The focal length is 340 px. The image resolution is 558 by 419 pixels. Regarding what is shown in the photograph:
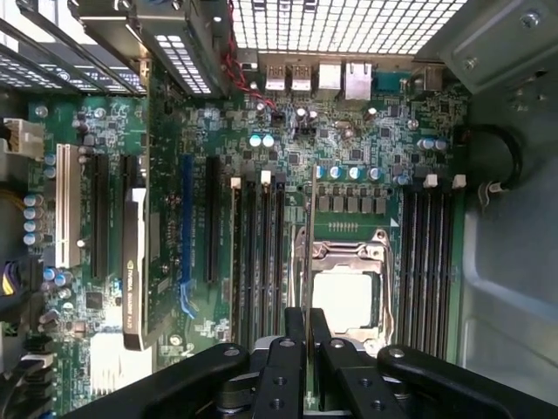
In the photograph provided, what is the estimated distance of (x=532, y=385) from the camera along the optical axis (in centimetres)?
18.7

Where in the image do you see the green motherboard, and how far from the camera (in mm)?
(287, 139), 251 mm

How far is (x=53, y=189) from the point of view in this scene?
245 mm

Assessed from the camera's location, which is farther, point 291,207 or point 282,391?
point 291,207

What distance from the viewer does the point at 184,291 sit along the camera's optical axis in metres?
0.241

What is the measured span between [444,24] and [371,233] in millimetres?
138

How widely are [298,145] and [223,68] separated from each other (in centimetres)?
7.3

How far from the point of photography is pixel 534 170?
0.192m

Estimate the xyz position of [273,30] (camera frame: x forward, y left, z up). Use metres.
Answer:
(0.186, 0.003, 0.100)

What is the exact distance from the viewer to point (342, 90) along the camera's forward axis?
0.748 ft

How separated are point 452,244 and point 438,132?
0.276ft

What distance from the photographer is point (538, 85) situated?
17.8 centimetres

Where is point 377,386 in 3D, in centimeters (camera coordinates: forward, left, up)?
(8.2, -2.4, -4.2)

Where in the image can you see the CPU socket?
(344, 300)

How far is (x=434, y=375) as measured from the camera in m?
0.090

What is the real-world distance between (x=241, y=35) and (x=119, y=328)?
8.62 inches

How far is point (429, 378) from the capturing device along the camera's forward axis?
0.295 feet

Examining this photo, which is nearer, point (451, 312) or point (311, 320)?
point (311, 320)

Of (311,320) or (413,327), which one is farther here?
(413,327)
